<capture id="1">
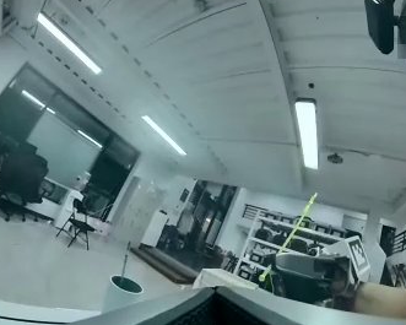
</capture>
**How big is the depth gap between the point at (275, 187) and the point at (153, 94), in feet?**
Just about 4.5 feet.

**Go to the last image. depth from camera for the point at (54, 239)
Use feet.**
Somewhere near 8.1 feet.

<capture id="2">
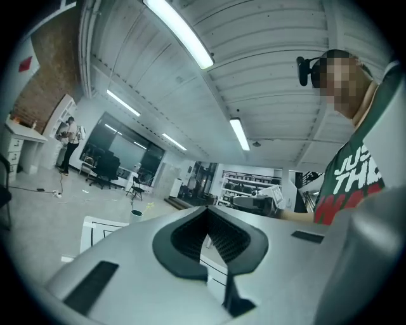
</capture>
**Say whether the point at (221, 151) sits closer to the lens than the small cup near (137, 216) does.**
No

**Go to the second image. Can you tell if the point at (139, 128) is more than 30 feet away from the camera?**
No

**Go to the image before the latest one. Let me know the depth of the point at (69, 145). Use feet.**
Somewhere near 12.8 feet.

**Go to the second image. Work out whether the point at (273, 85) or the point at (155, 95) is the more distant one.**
The point at (155, 95) is the farther one.

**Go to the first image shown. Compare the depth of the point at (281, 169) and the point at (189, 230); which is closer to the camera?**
Pretty sure it's the point at (281, 169).

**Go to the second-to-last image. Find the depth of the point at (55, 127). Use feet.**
I'd estimate 11.9 feet.

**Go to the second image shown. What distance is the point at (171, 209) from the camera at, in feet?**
I'd estimate 11.9 feet.

